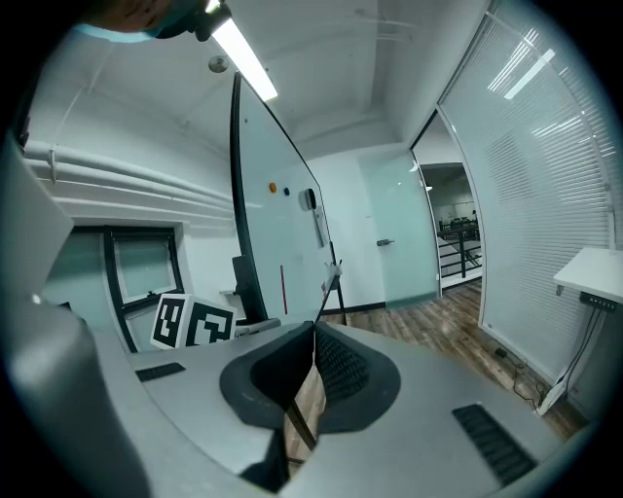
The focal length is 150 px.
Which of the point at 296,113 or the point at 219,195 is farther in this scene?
the point at 296,113

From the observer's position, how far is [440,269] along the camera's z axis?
1.824m

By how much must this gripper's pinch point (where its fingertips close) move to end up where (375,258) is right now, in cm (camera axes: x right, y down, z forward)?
(90.6, 7.8, 194.4)

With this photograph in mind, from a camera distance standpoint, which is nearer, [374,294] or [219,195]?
[219,195]

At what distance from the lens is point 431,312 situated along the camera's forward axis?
157.6 cm

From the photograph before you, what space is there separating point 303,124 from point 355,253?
8.116 ft

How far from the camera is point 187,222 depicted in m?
1.614

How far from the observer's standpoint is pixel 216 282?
199.3 centimetres

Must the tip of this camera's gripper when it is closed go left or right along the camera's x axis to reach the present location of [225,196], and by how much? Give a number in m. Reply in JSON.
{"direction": "left", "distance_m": 1.227}

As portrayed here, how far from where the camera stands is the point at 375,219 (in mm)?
2010

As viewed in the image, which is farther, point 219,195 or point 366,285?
point 366,285

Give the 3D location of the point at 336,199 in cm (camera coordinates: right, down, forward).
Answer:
(34.0, -74.6, 213.2)

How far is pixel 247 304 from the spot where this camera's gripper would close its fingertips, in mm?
191

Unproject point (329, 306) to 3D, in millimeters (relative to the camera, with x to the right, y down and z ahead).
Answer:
(257, 939, 2291)

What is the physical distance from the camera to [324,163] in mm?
2147

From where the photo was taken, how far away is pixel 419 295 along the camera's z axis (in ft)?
6.323

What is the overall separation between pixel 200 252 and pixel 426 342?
9.814 ft

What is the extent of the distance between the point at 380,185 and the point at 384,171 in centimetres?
24.0

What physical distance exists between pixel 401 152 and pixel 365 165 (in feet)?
2.134

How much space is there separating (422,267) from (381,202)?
3.801ft

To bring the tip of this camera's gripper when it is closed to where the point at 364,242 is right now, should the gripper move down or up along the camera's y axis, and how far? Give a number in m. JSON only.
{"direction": "up", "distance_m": 0.150}

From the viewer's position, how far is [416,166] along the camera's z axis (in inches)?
71.21

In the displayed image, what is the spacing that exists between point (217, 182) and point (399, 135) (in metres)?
3.220

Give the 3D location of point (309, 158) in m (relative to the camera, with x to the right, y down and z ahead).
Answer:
(-0.078, -1.531, 2.226)

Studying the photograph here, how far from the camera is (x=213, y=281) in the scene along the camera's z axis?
1942 mm
